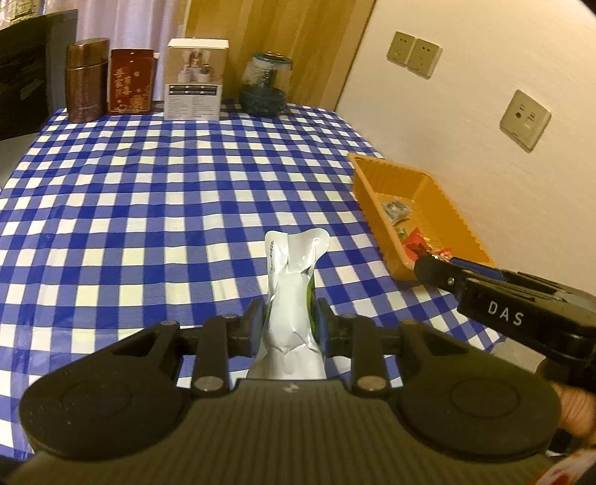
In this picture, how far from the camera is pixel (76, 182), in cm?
About 35.3 cm.
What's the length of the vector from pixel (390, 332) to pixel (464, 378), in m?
Approximately 0.038 m.
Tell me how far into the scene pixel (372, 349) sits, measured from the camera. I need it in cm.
The camera is 7.6 cm from pixel (372, 349).
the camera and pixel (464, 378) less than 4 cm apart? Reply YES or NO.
NO.
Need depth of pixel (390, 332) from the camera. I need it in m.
The camera is 0.092 m from pixel (390, 332).
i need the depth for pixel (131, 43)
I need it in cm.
Pixel (131, 43) sits about 102.4 cm away.
